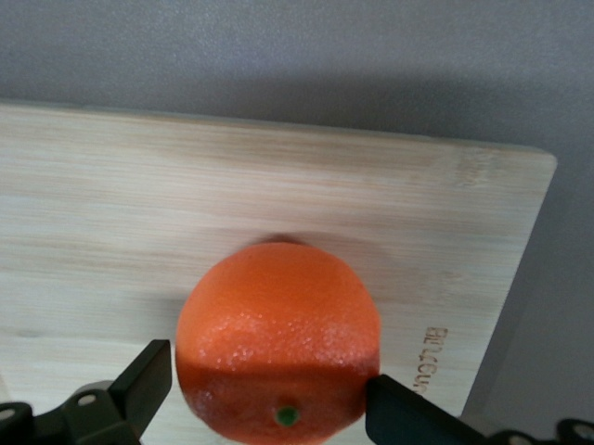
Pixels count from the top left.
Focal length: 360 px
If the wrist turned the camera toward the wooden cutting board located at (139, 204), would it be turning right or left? Left.
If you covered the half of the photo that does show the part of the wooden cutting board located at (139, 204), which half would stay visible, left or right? Right.
